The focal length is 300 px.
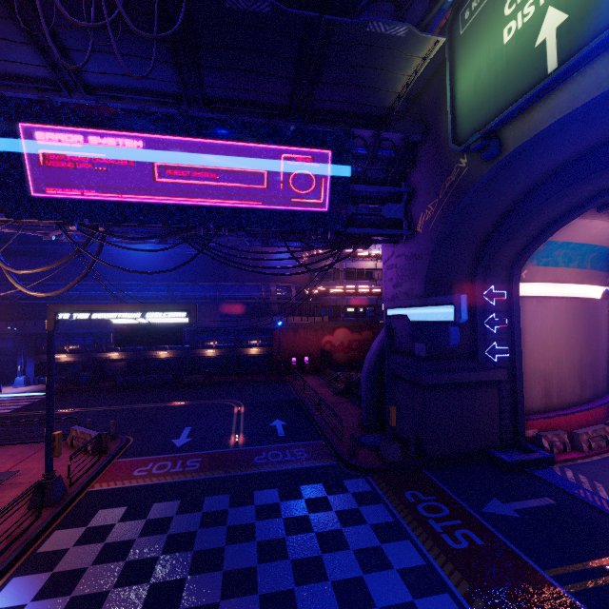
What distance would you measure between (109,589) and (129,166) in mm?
13821

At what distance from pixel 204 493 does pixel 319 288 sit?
28696mm

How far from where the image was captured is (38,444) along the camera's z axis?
1634 centimetres

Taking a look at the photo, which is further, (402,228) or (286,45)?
(402,228)

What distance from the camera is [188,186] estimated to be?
13.0 meters

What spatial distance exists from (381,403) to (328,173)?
42.3 ft

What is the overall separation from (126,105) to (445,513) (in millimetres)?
19280

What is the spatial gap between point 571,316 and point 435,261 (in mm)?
10481

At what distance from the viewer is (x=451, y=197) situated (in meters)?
12.8

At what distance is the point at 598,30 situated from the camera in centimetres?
689

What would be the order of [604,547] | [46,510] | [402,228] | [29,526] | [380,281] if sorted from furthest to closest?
1. [380,281]
2. [402,228]
3. [46,510]
4. [29,526]
5. [604,547]

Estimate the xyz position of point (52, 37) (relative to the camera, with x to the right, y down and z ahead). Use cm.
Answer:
(-790, -838, 955)

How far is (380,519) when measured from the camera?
10242 mm

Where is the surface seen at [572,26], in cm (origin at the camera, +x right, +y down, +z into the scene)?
(654, -679, 743)

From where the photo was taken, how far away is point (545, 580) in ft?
25.5

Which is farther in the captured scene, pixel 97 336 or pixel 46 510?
pixel 97 336

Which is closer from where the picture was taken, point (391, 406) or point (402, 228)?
point (391, 406)

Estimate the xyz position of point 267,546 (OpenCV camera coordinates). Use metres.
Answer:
(-1.09, 7.23, 9.09)

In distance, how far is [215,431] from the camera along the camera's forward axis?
18391 mm

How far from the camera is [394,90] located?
1228cm

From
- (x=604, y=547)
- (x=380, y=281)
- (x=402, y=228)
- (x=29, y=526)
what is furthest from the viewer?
(x=380, y=281)

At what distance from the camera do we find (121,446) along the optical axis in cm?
1595

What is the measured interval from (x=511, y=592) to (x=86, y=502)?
13837 millimetres
